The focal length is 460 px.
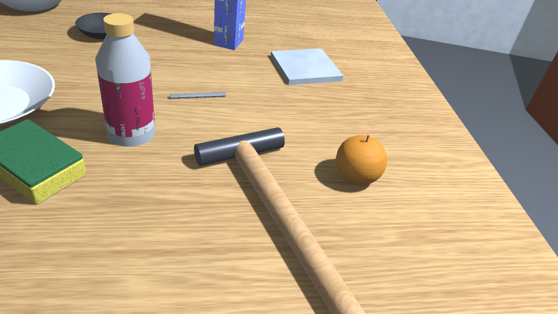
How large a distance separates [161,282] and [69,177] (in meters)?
0.168

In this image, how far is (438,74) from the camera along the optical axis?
2.720 metres

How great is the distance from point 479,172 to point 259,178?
0.979 ft

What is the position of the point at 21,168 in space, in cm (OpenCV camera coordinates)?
(-26.5, 1.1, 47.4)

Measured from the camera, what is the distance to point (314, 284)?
1.418ft

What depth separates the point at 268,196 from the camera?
0.496 m

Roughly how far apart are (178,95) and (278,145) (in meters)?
0.175

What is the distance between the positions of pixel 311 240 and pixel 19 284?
267 mm

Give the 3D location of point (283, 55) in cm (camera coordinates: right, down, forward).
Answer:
(0.7, -17.0, 77.1)

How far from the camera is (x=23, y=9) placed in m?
0.786

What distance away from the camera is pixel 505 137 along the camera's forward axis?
2.286 m

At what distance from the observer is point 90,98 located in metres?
0.634

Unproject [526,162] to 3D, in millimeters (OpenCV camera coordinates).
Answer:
(1144, 26, 2142)

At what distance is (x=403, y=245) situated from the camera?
19.44 inches

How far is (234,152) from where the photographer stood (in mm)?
554

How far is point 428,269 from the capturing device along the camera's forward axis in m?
0.473

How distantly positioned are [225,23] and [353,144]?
13.87 inches

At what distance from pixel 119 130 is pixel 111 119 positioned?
1.5 centimetres
